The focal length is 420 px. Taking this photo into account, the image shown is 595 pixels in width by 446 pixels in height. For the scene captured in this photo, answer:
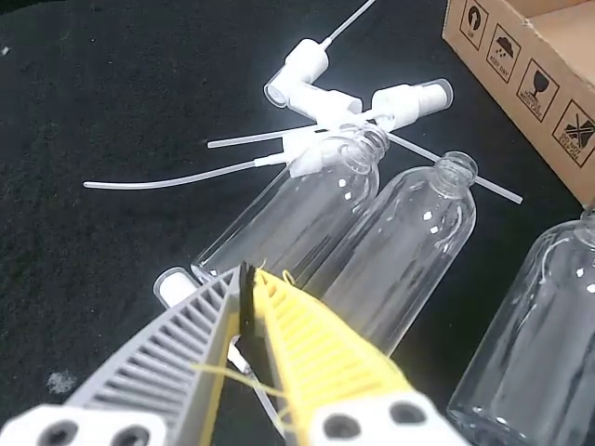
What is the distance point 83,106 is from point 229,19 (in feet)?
0.427

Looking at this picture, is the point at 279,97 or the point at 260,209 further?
the point at 279,97

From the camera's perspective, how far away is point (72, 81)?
0.320 metres

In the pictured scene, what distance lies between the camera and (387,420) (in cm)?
7.3

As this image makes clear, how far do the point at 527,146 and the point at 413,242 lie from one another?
0.105m

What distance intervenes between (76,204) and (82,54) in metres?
0.156

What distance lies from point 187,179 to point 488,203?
0.165m

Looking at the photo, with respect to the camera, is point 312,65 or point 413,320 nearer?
point 413,320

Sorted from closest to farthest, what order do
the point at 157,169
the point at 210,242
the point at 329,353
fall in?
the point at 329,353 → the point at 210,242 → the point at 157,169

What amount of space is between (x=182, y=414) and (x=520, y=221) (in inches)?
7.48

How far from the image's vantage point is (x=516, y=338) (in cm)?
16.2

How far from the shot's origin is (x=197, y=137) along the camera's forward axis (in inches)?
10.53

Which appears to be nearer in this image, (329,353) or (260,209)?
(329,353)

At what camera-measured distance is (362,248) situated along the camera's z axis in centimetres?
18.7

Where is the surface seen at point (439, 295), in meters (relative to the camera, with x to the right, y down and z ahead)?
(0.069, 0.036, 0.193)

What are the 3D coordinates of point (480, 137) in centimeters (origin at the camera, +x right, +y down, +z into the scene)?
(10.9, -4.4, 24.0)

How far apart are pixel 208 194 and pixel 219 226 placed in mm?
24

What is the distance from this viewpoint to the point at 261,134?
0.261 m

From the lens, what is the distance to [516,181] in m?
0.221

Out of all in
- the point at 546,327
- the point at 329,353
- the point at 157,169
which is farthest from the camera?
the point at 157,169

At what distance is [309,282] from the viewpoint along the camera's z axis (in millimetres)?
186

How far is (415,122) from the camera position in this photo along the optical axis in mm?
251

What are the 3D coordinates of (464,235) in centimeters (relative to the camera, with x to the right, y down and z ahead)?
(8.1, 0.9, 19.4)
